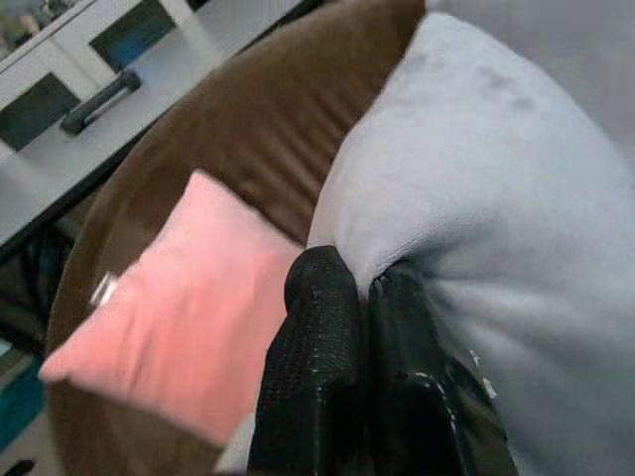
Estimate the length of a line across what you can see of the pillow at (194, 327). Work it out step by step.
Real size ≈ 24.5 cm
Opposite edges: (134, 405), (273, 228)
Size in pixels = sqrt((273 - 134)^2 + (405 - 228)^2) = 225 px
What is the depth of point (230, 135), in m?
0.585
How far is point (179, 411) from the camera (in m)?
0.394
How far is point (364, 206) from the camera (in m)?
0.096
